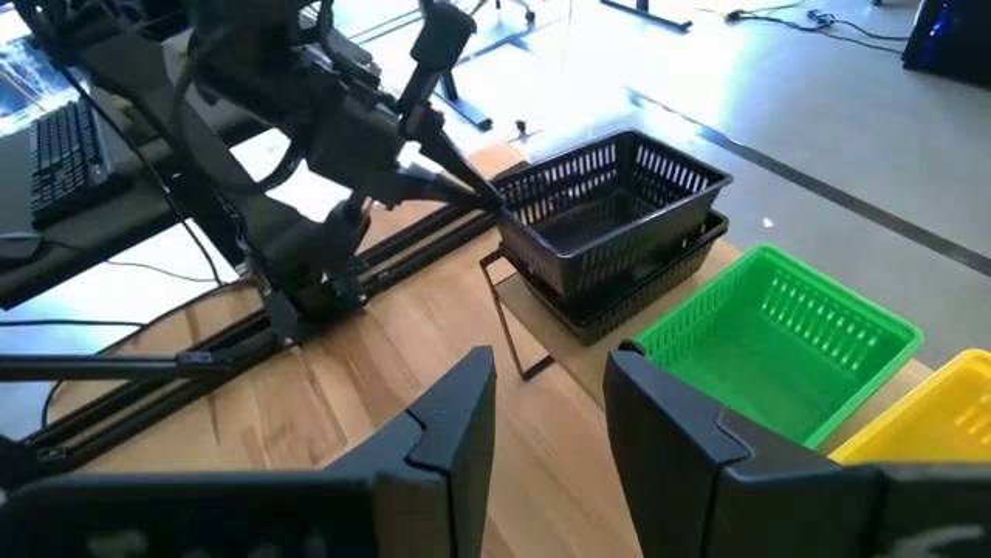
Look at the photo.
How far to the side of the end effector does the green basket at (776, 340) lie?
A) left: 19.5 cm
B) right: 19.5 cm
B

gap between jaw tips and the black basket at (607, 203)?
A) 99.4 cm
B) 40.5 cm
C) 155.7 cm
D) 63.4 cm
B

Relative to the gripper, how far over to the left or right is the yellow basket at (934, 427)?
A) right: 25.0 cm
B) left: 25.0 cm
A

If the end effector travels 20 cm straight along where it's pointed, does it stop short of the green basket at (776, 340)?
A) Yes
B) No
A

Does the hand have to go higher or lower in its camera image to point at the yellow basket at (934, 427)?
A) down
B) up
A

How far is the yellow basket at (934, 427) beyond where the jaws currently end, along the gripper axis?
A) 22.2 cm
B) 15.6 cm
B

